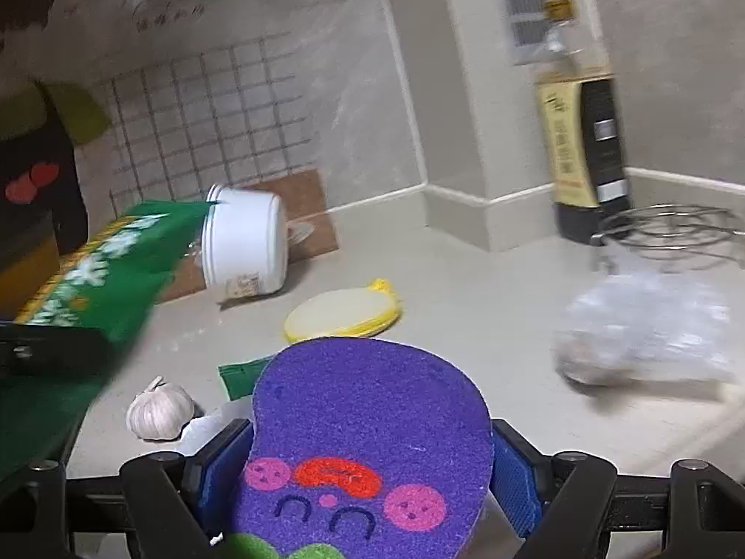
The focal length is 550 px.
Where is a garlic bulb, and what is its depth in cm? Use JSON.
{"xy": [162, 408], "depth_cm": 36.7}
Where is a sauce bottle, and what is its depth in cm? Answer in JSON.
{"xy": [582, 153], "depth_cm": 52.4}
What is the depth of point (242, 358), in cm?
48.8
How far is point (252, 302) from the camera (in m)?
0.636
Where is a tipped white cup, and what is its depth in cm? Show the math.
Pixel: (246, 249)
Edge pixels: (244, 190), (244, 297)
Span in pixels = 297 - 190 = 107 px
Real span ≈ 12.2 cm
Distance = focal length * real span / span in pixels = 550 * 12.2 / 107 = 62.7 cm
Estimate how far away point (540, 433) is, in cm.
29.5
